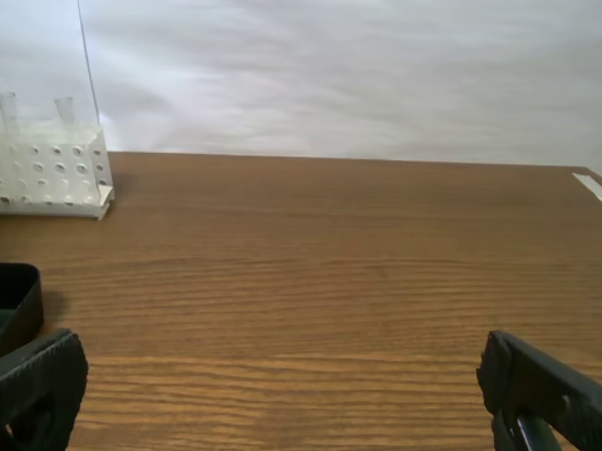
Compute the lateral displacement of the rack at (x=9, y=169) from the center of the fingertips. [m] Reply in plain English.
For the fingers to line up with the rack at (x=9, y=169), the hand should shift 0.298 metres to the left.
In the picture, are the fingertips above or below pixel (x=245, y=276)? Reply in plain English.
The fingertips appear below pixel (x=245, y=276) in the picture.
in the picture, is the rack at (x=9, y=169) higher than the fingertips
Yes.
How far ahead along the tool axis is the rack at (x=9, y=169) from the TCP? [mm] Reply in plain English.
Only counting the approach direction, the rack at (x=9, y=169) is forward of the fingertip plane by 291 millimetres.
